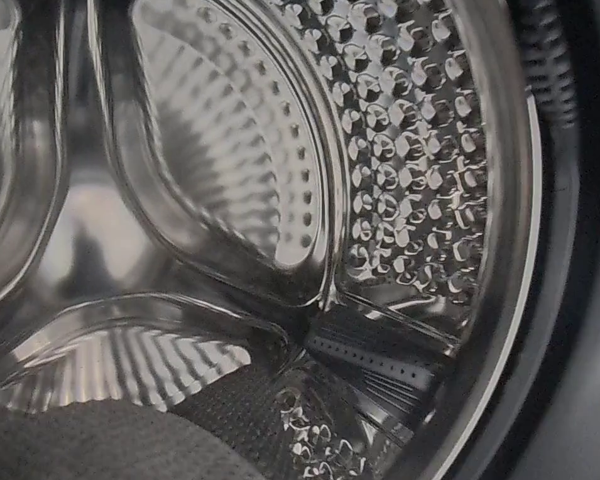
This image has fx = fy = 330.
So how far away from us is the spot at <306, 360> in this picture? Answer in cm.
About 33.8 cm.

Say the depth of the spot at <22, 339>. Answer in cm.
About 17.8 cm.

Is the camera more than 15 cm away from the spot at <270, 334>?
Yes.

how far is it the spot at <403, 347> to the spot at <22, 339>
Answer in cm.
About 30.2 cm.

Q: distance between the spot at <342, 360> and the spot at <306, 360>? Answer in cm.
About 7.5 cm.

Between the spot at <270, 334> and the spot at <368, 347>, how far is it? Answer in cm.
About 11.1 cm.

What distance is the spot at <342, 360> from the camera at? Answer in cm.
About 27.4 cm.

